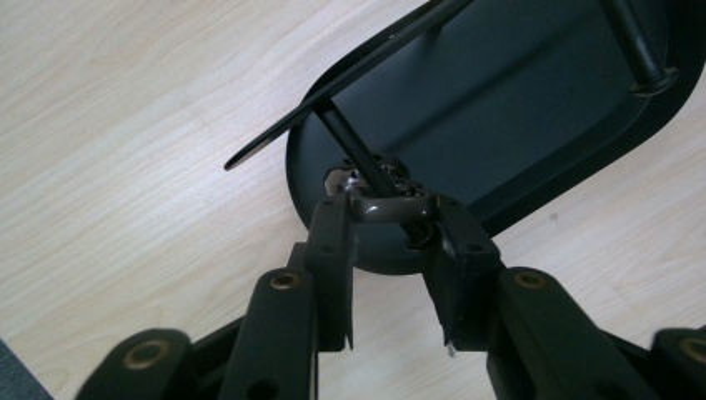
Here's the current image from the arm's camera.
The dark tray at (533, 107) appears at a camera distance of 260 mm.
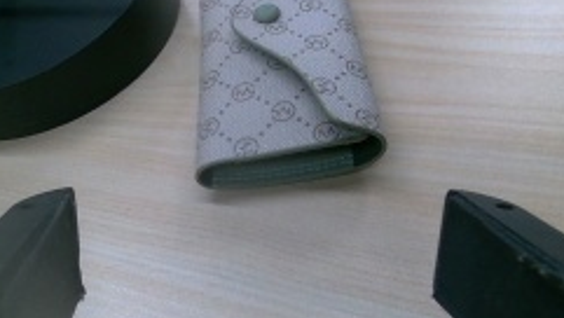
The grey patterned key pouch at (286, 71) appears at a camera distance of 187 mm.
